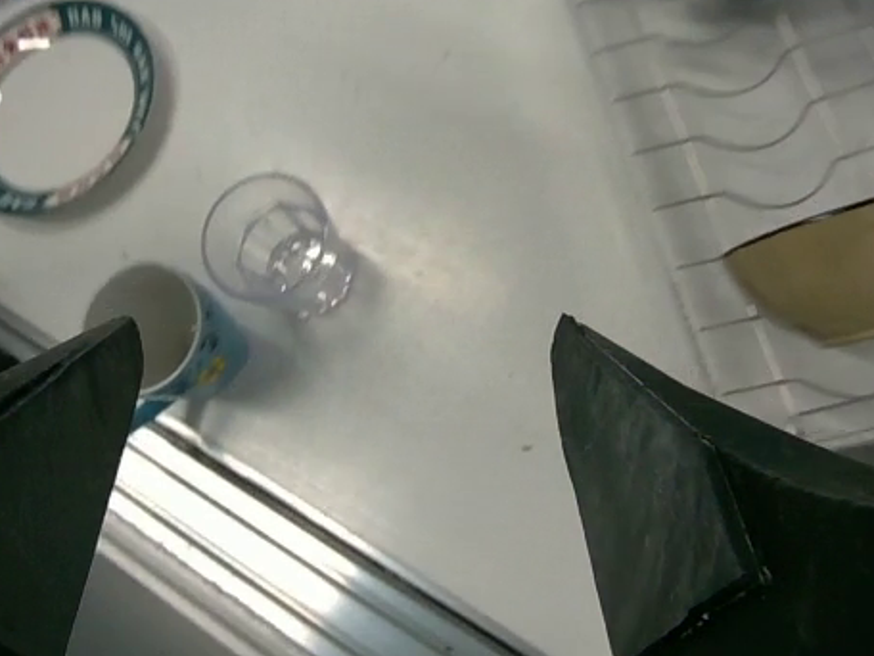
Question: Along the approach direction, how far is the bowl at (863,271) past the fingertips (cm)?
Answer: 12.9 cm

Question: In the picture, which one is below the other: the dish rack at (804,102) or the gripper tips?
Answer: the gripper tips

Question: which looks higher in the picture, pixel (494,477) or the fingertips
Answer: the fingertips

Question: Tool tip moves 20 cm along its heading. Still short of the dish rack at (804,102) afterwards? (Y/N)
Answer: Y

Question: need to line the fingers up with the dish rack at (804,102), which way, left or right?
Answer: right

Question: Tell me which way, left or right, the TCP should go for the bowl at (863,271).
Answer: right

